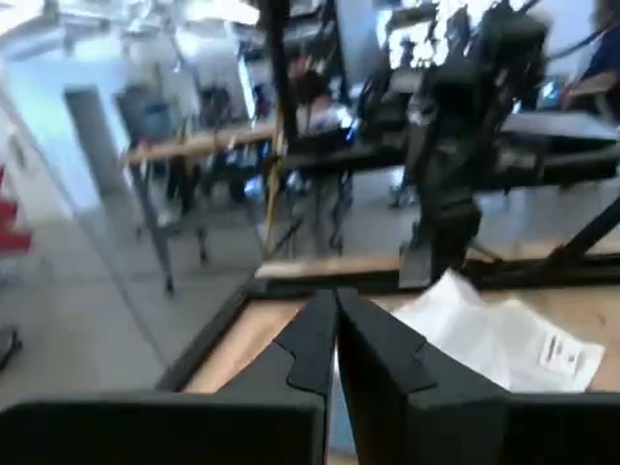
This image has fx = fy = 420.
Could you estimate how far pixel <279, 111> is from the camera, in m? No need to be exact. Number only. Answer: 1.05
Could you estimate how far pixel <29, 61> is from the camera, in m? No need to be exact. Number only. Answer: 4.27
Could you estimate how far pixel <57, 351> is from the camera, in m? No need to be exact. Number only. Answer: 2.40
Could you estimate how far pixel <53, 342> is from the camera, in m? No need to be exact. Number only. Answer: 2.51
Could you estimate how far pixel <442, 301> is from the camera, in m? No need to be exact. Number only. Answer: 0.47
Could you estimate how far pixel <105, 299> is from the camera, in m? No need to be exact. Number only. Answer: 3.03
